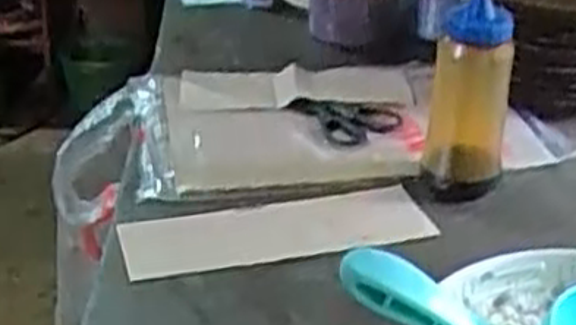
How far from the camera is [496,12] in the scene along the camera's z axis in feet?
2.803

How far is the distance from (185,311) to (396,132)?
0.363m

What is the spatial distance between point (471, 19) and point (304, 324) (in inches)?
12.76

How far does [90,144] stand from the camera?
175.0 centimetres

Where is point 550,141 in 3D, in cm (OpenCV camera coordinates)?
(27.0, -2.2, 97.9)

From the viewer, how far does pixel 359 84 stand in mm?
1180

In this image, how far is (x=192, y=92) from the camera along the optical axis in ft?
3.672

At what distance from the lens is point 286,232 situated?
32.79 inches

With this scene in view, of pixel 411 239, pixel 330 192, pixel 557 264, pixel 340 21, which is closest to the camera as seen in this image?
pixel 557 264

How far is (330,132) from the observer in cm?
102.8

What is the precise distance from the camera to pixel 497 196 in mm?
894

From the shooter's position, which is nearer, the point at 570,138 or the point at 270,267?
the point at 270,267

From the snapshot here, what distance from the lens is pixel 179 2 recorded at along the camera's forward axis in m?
1.502

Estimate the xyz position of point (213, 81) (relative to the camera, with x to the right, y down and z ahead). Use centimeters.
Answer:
(-8.9, -9.7, 116.4)

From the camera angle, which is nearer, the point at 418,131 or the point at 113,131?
the point at 418,131

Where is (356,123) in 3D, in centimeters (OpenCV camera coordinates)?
(7.3, -4.1, 101.8)

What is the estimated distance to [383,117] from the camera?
40.84 inches

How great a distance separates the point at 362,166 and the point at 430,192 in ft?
0.305

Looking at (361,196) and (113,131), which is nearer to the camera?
(361,196)

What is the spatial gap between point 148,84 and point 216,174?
0.249m

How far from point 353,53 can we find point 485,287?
768 millimetres

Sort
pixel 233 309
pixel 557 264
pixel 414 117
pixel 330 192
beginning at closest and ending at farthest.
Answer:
pixel 557 264
pixel 233 309
pixel 330 192
pixel 414 117

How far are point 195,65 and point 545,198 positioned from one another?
49.6 cm
